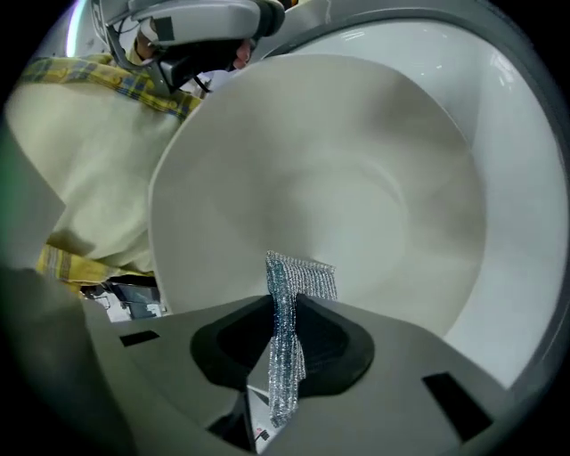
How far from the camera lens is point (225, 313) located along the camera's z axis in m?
0.068

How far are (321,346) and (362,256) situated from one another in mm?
129

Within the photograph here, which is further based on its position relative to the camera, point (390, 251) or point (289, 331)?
point (390, 251)

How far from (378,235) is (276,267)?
5.54 inches

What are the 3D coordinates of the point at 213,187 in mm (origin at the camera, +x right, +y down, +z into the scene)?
(-65, -38, 110)

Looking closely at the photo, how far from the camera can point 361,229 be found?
0.158m

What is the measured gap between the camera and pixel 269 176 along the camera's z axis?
0.140 m

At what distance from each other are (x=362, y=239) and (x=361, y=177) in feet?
0.251

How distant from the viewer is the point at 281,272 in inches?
4.45

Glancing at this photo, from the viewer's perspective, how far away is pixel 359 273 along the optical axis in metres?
0.164

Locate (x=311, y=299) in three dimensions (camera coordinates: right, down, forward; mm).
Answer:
(19, 53, 94)

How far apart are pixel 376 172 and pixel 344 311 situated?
156 millimetres

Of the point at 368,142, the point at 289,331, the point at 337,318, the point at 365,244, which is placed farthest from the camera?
the point at 365,244

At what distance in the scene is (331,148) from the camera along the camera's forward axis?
5.16 inches

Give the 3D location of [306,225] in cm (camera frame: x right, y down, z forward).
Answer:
(2.5, -0.4, 15.8)

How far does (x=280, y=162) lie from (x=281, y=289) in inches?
4.90

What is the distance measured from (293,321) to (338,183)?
0.490 ft

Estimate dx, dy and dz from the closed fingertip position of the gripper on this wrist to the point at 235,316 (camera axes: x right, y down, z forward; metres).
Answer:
(-0.021, -0.004, -0.040)

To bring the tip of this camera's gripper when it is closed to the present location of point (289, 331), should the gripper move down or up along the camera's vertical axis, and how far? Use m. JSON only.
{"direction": "down", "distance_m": 0.034}

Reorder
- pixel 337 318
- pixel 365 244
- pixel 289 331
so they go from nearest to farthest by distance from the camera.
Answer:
pixel 337 318 < pixel 289 331 < pixel 365 244

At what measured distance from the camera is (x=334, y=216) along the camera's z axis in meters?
0.157

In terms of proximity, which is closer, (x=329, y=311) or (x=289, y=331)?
(x=329, y=311)

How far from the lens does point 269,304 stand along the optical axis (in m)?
0.096

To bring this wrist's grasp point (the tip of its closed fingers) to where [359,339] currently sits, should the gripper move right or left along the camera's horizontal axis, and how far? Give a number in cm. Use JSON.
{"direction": "right", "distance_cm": 3.8}

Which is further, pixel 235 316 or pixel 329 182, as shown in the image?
pixel 329 182

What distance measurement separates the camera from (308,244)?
15.8cm

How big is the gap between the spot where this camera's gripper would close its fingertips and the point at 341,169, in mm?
144
